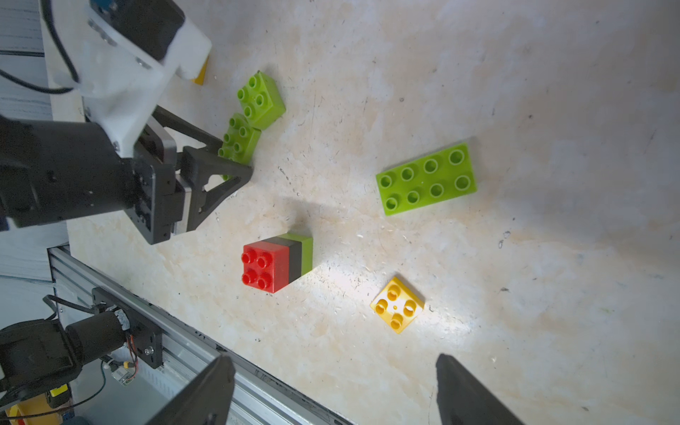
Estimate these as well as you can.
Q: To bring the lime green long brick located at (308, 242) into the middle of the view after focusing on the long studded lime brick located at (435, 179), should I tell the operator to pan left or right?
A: Left
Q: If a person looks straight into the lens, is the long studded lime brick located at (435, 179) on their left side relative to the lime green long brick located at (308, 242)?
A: Yes
